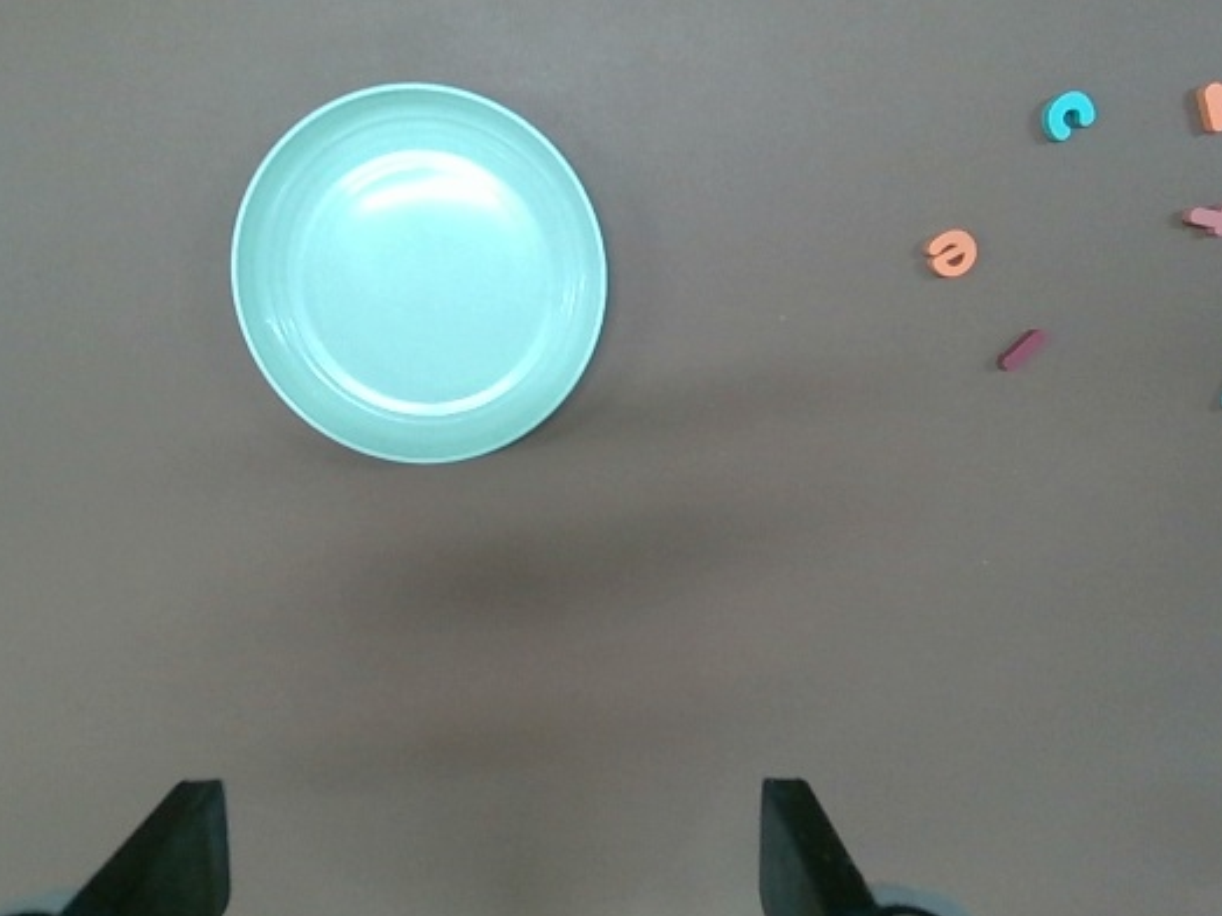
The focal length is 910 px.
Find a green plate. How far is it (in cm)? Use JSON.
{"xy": [419, 274], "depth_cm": 49.5}
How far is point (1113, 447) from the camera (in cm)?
53.1
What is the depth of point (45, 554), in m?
0.535
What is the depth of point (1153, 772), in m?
0.585
